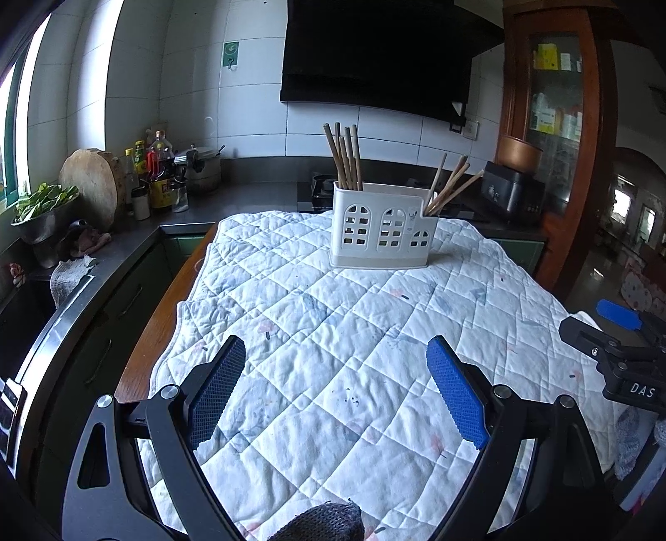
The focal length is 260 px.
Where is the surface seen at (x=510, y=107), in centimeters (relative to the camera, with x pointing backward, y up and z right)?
(-98.1, 91.6, 98.8)

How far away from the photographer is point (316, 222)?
2.113 feet

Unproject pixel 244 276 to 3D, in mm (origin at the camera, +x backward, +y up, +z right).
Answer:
(-419, -13, -155)

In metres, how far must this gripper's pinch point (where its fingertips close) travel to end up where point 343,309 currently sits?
0.237

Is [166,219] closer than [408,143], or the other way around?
[166,219]

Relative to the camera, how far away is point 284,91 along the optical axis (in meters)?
0.888

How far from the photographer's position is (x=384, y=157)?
3.831 feet

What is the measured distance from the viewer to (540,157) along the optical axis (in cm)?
79.0

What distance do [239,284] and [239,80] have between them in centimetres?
103.3

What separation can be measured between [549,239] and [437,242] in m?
0.825

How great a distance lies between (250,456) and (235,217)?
0.594 meters

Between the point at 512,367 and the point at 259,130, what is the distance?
1.228 m

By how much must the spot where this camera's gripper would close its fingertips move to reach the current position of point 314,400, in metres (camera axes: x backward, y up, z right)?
(-0.108, -0.100, -0.022)

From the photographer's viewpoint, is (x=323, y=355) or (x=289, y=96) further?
(x=289, y=96)

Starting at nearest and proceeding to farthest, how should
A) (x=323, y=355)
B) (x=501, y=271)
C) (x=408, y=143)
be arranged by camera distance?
(x=323, y=355), (x=501, y=271), (x=408, y=143)

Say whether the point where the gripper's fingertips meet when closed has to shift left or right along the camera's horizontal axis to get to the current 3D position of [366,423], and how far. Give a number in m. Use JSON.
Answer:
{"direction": "right", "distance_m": 0.030}

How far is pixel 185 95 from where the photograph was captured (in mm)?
843

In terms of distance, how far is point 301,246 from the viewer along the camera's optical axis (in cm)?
52.9

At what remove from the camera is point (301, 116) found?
1015mm

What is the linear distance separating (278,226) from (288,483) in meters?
0.546

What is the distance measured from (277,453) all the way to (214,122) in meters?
1.255

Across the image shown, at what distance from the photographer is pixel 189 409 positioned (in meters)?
0.062

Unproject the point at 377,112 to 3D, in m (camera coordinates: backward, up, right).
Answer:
(-1.043, 0.739, 0.195)

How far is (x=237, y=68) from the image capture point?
2.731 feet

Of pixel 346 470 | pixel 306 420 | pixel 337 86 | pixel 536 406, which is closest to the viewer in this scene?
pixel 536 406

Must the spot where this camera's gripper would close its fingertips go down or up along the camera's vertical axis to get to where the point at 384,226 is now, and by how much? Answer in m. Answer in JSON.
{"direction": "up", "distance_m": 0.107}
